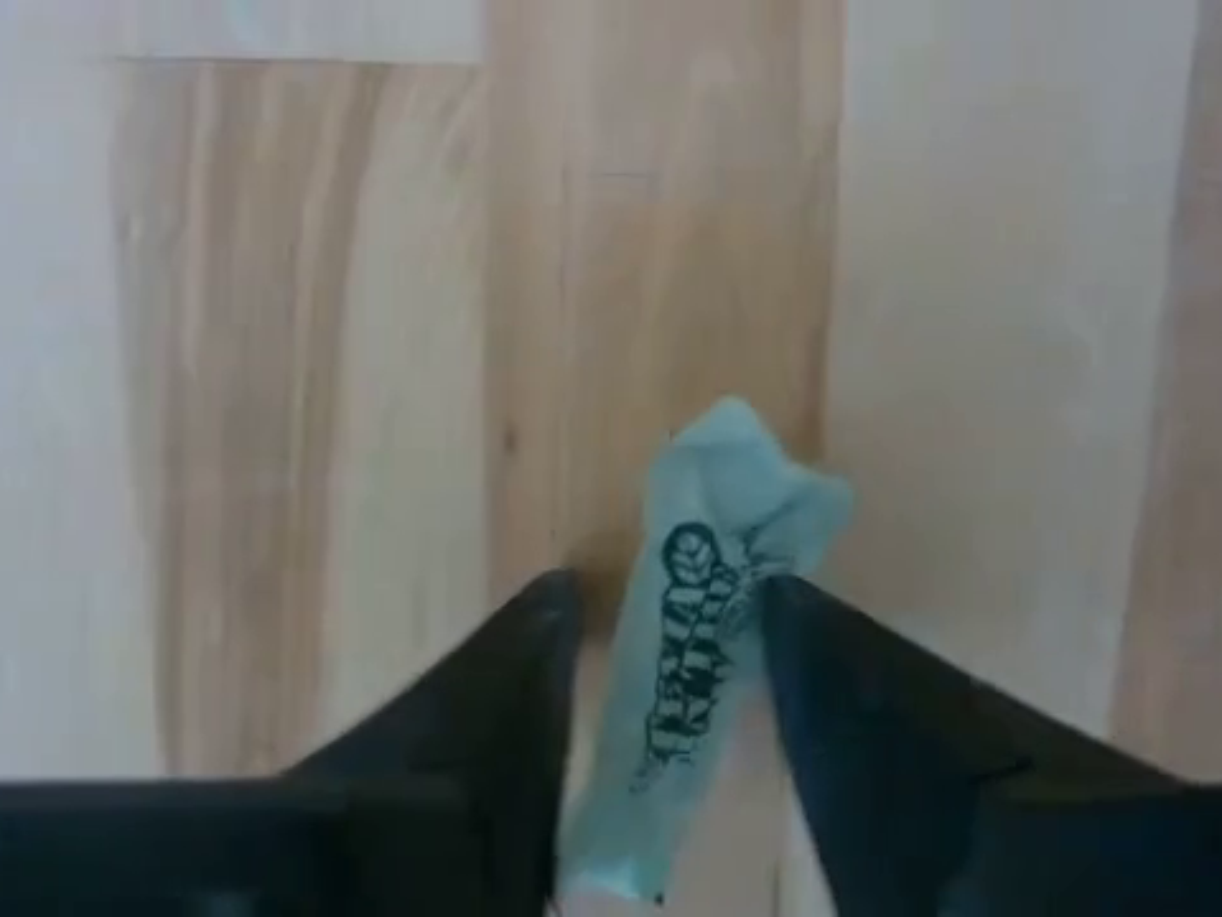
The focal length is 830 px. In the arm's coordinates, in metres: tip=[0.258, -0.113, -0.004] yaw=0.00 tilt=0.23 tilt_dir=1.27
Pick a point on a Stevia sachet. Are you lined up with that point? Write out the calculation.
Stevia sachet: pixel (696, 635)
Going straight down, the gripper lands at: (671, 610)
Error right in the image ≈ 0.001 m
Error up in the image ≈ 0.001 m
Image right, in the arm's axes = (cos(yaw), sin(yaw)) = (cos(0.00), sin(0.00)) = (1.000, 0.000)
Image up, in the arm's axes = (-sin(yaw), cos(yaw)) = (0.000, 1.000)
Move = error right * image right + error up * image up = 0.001 * (1.000, 0.000) + 0.001 * (0.000, 1.000) = (0.001, 0.001) m
Target = tip + move = (0.258, -0.113) + (0.001, 0.001) = (0.259, -0.112) m
Distance to move = sqrt(0.001^2 + 0.001^2) = 0.001 m
Lined up (within 0.02 m)? 0.001 < 0.02, so yes
